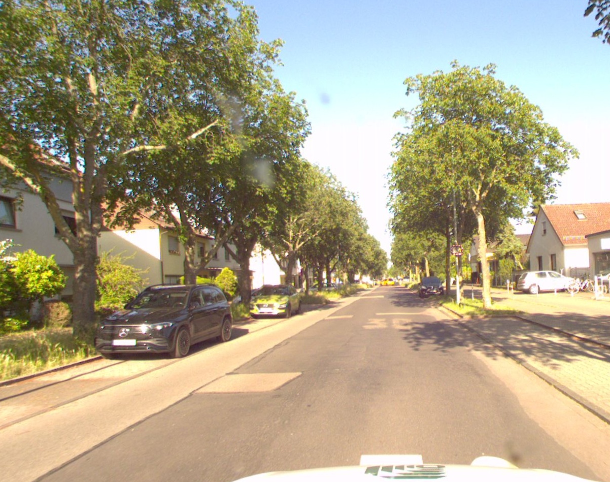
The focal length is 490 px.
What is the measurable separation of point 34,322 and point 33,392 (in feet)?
47.6

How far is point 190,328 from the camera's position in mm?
12391

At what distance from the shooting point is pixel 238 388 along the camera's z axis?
24.3 ft

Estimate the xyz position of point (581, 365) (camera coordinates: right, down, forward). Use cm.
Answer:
(454, 201, 726)

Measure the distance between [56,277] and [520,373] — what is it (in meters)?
19.0

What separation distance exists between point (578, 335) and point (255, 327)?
38.3ft

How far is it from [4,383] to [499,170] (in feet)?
55.9

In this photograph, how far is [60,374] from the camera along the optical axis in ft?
34.1

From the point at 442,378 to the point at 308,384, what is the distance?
201 centimetres

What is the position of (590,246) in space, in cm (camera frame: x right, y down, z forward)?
(1728, 22, 2706)

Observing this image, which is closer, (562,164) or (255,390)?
(255,390)

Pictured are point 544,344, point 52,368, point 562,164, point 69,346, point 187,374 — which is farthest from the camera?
point 562,164

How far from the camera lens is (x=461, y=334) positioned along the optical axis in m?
12.7

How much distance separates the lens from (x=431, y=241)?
2060 inches

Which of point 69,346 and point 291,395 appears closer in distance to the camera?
point 291,395

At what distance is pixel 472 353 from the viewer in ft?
31.0

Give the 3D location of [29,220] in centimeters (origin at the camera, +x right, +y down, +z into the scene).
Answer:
(-1195, -78, 2509)

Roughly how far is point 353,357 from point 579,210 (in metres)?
32.0

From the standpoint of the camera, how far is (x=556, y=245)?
3293 cm

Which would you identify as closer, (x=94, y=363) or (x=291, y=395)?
(x=291, y=395)

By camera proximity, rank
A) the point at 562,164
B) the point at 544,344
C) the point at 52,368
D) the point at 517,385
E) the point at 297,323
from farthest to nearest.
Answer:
the point at 297,323, the point at 562,164, the point at 52,368, the point at 544,344, the point at 517,385

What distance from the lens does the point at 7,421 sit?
6.91 meters

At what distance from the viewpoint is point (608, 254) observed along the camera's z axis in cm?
2697
